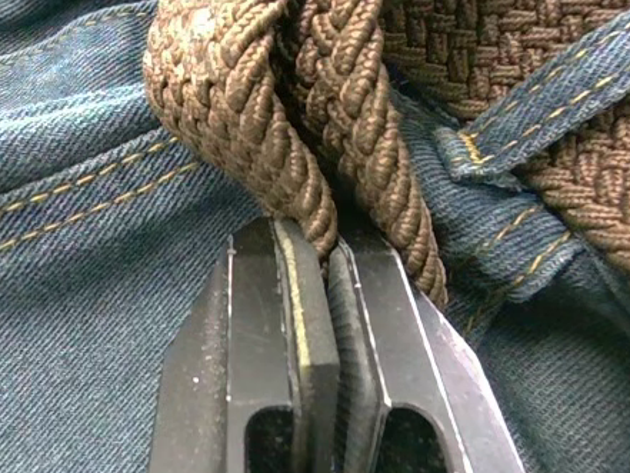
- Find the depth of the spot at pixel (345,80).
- 70 mm.
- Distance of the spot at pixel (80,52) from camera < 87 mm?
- Nope.
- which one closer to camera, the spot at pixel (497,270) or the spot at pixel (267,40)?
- The spot at pixel (267,40).
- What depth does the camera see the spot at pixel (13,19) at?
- 115 mm.
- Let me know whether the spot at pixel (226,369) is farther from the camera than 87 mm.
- Nope.
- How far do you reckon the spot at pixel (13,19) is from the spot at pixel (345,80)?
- 87 mm.
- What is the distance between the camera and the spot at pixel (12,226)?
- 86 mm.
